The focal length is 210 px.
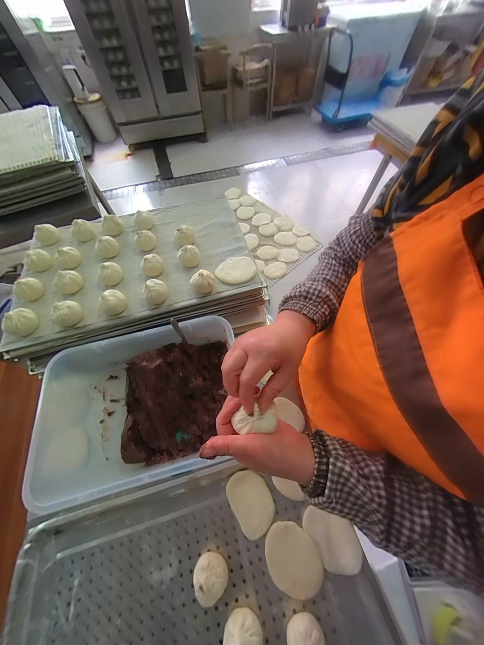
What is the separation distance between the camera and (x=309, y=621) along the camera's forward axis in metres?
0.314

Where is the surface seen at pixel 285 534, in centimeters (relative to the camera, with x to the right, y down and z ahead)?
(7.9, 38.3, 37.3)

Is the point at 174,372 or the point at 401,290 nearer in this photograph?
the point at 401,290

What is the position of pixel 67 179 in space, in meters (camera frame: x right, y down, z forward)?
(-0.711, -0.581, 0.838)

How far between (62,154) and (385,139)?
1.629 m

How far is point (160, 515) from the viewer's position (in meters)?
0.405

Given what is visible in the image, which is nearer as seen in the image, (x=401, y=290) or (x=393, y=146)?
(x=401, y=290)

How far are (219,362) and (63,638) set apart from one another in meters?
0.511

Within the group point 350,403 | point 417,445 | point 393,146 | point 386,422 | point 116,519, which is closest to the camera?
point 417,445

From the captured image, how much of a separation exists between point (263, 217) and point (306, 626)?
1200mm

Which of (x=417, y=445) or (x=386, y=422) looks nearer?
(x=417, y=445)

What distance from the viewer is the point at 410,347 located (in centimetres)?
17.5

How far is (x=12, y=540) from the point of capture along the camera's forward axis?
0.670m

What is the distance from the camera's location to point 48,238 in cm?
58.8

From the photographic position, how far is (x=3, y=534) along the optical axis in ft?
2.173

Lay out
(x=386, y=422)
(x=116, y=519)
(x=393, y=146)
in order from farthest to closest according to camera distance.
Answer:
(x=393, y=146)
(x=116, y=519)
(x=386, y=422)

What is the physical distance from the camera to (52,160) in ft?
2.575

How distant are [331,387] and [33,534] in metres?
0.612

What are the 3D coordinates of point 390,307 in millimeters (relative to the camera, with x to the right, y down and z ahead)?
(140, -14, 195)

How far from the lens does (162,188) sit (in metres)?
2.251

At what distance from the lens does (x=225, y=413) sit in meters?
0.250

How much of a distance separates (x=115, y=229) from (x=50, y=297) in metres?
0.248

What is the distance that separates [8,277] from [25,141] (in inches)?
39.48
